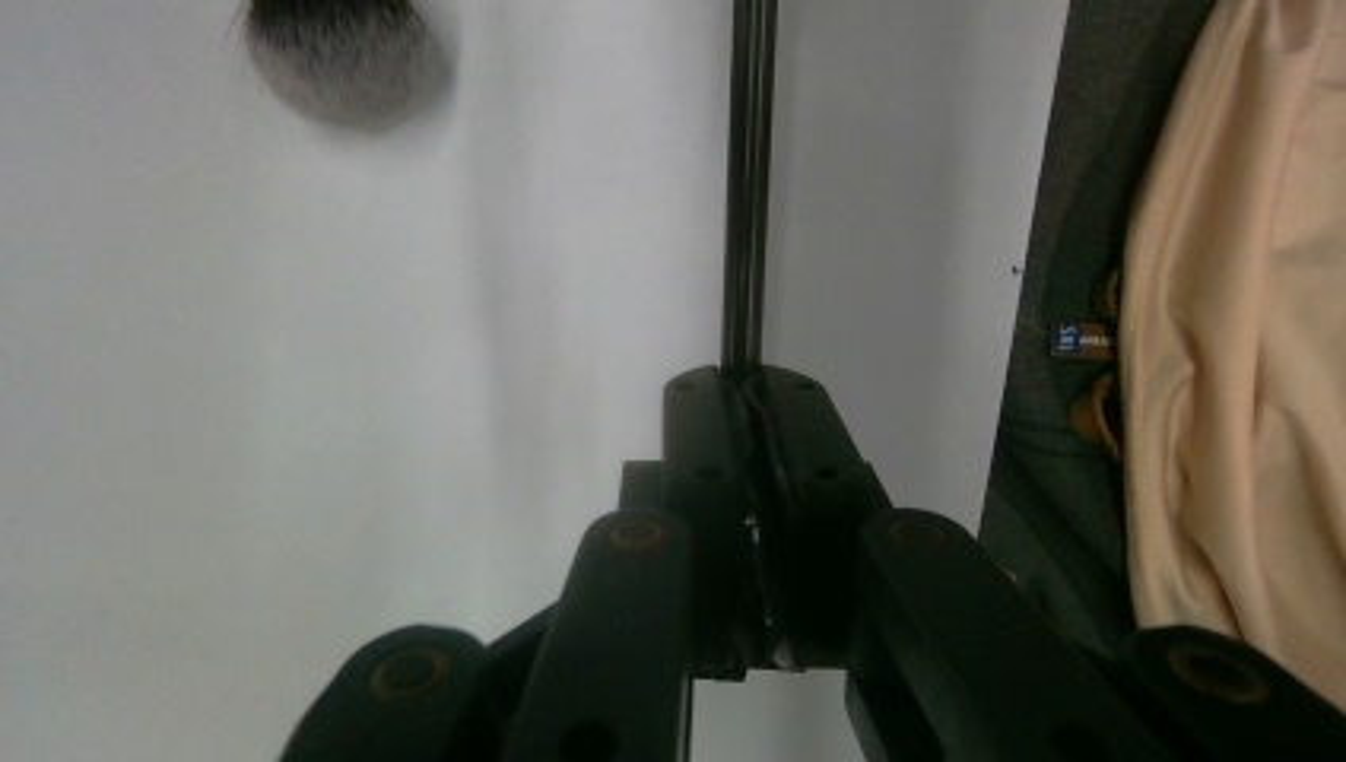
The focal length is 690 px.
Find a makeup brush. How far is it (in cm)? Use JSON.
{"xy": [347, 55], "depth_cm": 13.4}
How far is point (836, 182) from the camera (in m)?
0.17
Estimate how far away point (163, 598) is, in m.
0.16
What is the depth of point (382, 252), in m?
0.16
